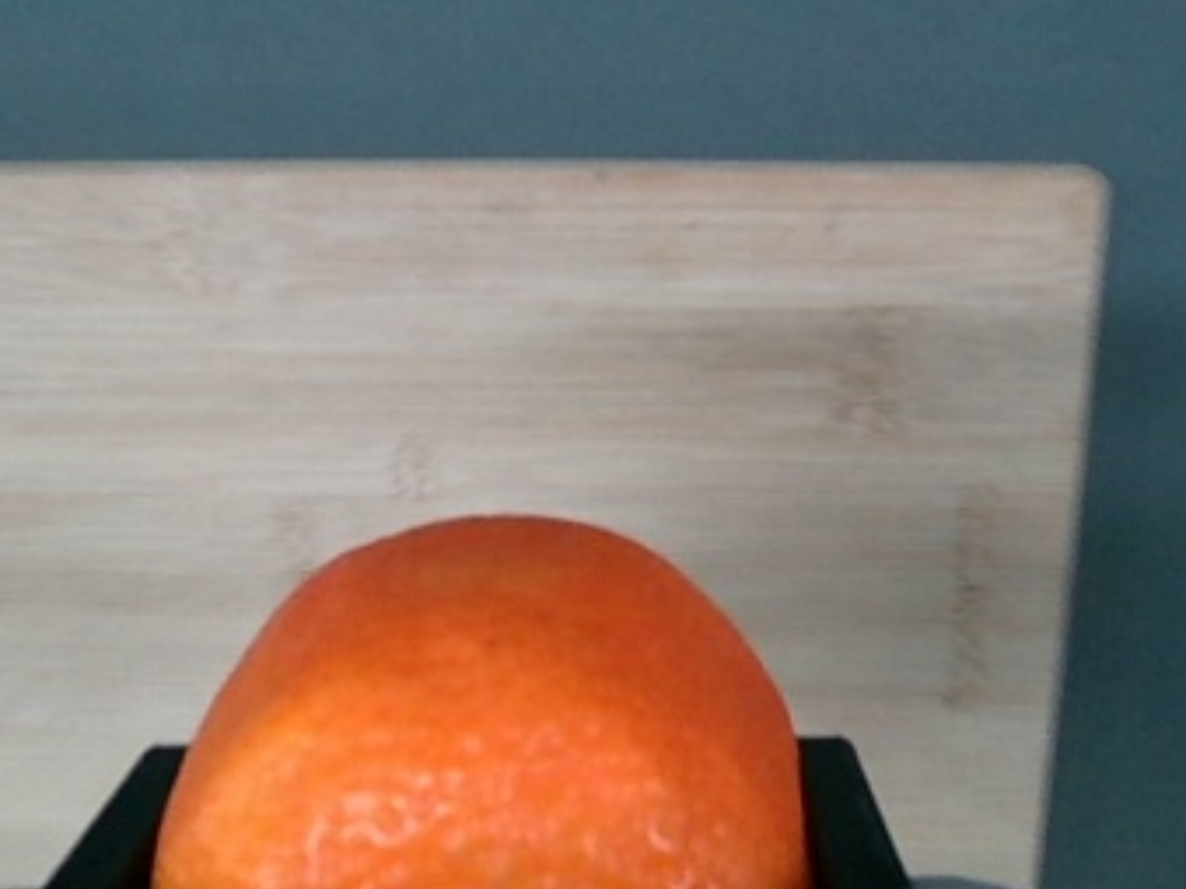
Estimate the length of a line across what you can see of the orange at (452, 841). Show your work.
Physical size: about 6.0 cm
Edges: (159, 841), (802, 841)
Size in the image = 802 - 159 = 643 px
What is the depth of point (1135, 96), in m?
0.350
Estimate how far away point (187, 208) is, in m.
0.357
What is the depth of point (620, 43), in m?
0.353
